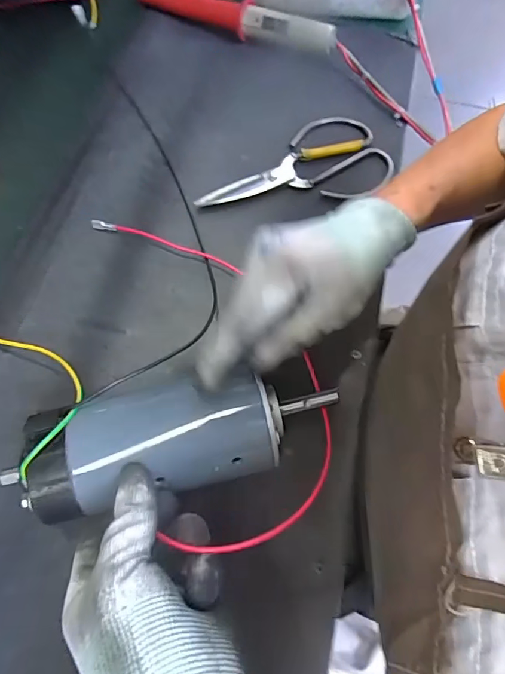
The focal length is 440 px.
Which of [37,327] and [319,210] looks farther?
[319,210]

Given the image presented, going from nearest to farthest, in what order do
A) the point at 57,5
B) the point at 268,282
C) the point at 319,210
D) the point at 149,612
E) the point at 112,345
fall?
1. the point at 149,612
2. the point at 268,282
3. the point at 112,345
4. the point at 319,210
5. the point at 57,5

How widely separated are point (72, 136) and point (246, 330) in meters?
0.34

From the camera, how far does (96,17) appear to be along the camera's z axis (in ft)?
1.69

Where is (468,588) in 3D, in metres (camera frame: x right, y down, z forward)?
(0.077, 0.088, 0.168)

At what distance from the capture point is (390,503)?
22.1 cm

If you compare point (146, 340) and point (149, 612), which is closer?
point (149, 612)

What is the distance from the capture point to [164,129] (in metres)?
0.45

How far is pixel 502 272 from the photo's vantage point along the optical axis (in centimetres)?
20.4

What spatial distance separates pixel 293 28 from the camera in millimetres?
456

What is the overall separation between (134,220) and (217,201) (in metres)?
0.08

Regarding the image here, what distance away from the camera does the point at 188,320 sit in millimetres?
381

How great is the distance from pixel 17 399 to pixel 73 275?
11.6 centimetres

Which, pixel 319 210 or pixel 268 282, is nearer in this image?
pixel 268 282

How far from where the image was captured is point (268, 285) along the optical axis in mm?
249

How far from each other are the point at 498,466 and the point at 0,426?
338mm

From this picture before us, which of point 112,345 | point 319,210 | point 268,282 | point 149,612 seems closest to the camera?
point 149,612

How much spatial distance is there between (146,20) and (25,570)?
1.951ft

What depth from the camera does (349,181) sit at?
435 millimetres

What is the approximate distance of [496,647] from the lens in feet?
0.50

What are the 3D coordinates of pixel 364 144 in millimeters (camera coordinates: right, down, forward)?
(119, -206, 447)

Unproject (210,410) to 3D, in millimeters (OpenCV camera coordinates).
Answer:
(-28, 46, 295)

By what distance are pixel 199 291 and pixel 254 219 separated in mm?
94
